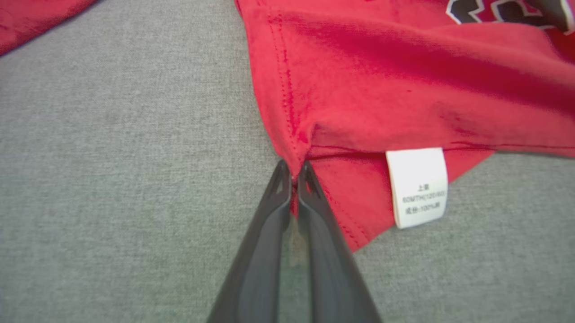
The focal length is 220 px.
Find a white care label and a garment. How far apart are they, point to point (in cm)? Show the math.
White care label: at (420, 186), depth: about 9.1 cm
Garment: at (382, 89), depth: about 10.6 cm
Gap in the image plane: about 4.6 cm
Depth gap = 10.6 - 9.1 = 1.5 cm
Total distance = sqrt(gap in the image plane^2 + depth gap^2) = sqrt(4.6^2 + 1.5^2) = 4.8 cm
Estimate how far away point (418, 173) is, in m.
0.092
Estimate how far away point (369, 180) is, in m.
0.102
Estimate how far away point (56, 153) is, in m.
0.107
